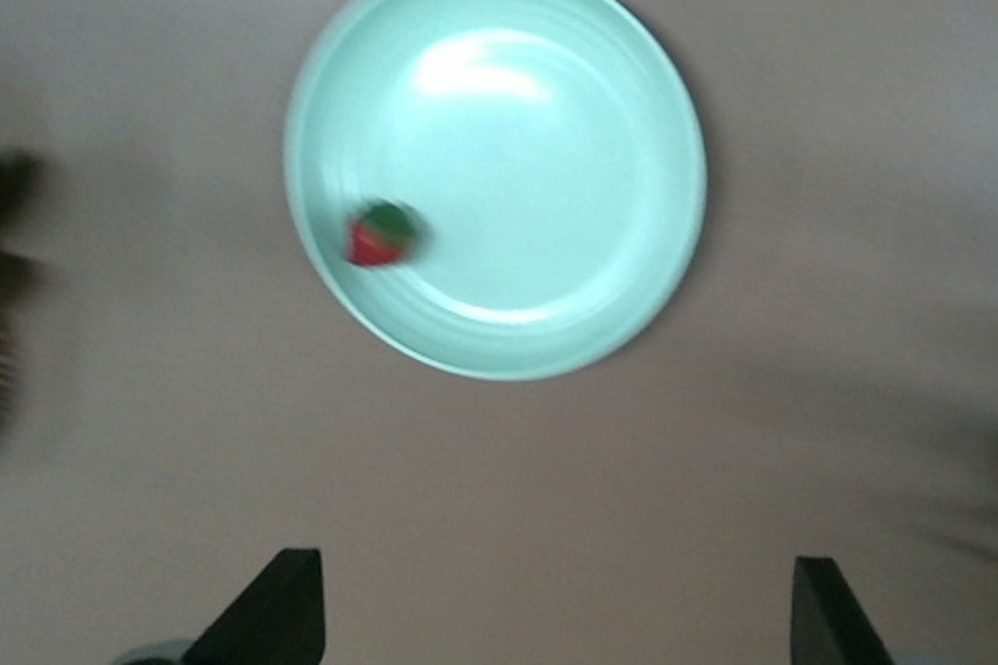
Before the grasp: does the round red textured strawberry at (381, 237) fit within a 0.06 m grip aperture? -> Yes
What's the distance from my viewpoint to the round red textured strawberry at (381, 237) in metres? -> 0.385 m
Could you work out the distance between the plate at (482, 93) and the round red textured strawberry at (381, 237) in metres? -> 0.085 m
